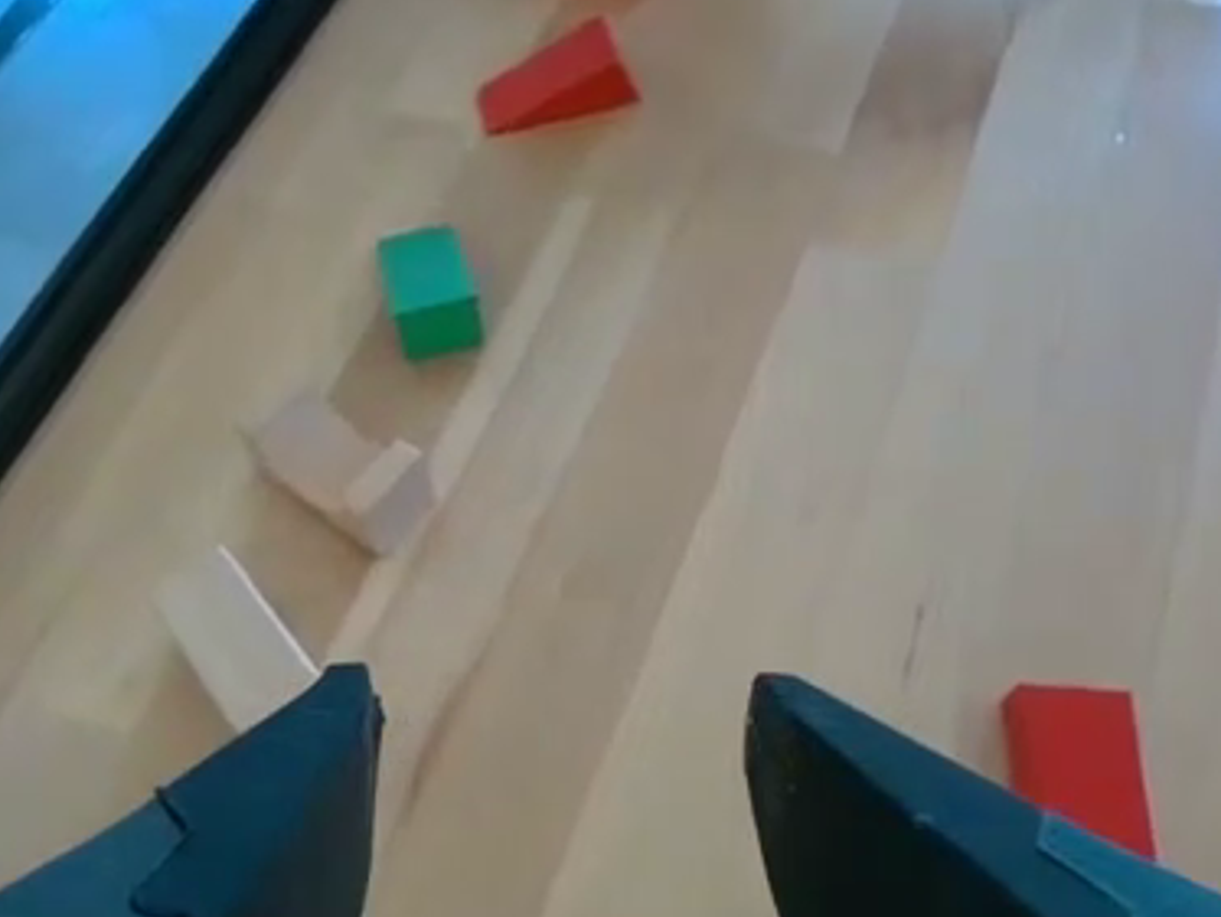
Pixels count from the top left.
**Question:** What width must the gripper clear to close on the small green cube (centimetres)? Digits only.
**Answer:** 3.4

**Question:** From the camera's point of view, which is nearer: the red wedge or the pale natural wood blocks?
**Answer:** pale natural wood blocks

